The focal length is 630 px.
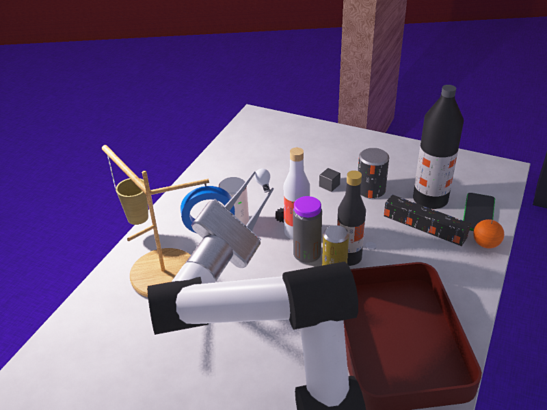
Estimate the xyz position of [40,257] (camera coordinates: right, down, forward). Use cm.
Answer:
(-100.0, 22.5, 269.9)

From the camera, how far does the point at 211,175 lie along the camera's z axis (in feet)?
5.511

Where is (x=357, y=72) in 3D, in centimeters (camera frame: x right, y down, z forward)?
(37.3, -58.7, 277.3)

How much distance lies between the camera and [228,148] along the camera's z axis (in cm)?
177.8

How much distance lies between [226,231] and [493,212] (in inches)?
28.64

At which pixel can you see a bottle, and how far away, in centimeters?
[353, 216], 131.6 centimeters

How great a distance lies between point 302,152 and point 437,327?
455mm

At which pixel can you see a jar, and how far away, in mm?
(307, 229), 1344 mm

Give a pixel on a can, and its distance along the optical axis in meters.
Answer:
(373, 172), 1.531 meters

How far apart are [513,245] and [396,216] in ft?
4.539

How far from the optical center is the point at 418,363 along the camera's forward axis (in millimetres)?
1193

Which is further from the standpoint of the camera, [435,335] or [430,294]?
[430,294]

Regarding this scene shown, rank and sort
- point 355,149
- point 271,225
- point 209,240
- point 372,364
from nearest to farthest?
point 209,240 → point 372,364 → point 271,225 → point 355,149

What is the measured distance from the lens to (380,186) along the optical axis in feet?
5.130

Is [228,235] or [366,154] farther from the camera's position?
[366,154]

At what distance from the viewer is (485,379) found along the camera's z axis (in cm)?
216.7

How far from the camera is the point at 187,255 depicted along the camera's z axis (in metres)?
1.425

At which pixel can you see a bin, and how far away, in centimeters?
(408, 341), 123.5 centimeters

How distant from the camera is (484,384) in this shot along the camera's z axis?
2.152 m

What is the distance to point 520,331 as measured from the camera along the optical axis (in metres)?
2.325

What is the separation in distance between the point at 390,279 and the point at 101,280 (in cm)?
63.3
